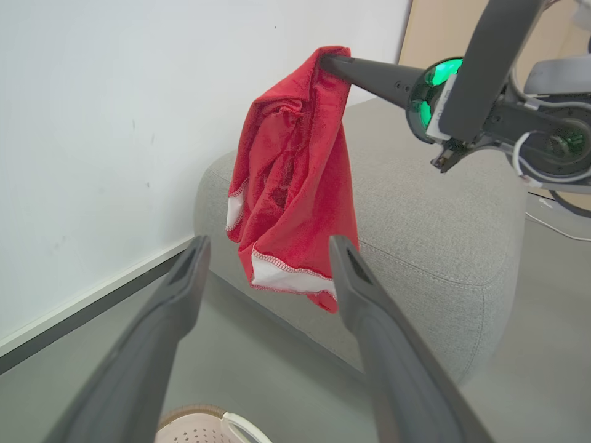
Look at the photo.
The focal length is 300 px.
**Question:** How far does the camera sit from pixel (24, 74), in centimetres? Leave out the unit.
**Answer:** 37.9

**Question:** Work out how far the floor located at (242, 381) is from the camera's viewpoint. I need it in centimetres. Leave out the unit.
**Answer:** 54.5

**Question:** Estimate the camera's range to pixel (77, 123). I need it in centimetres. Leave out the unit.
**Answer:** 45.9

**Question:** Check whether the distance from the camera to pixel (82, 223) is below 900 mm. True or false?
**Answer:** true

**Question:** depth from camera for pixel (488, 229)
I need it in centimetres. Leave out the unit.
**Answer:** 45.4

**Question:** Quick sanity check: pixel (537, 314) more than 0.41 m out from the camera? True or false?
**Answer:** true

